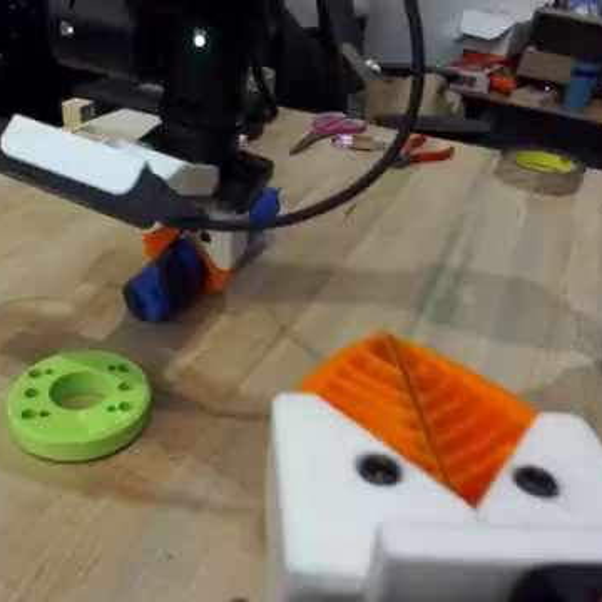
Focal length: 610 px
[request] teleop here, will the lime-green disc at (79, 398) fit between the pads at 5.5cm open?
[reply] no
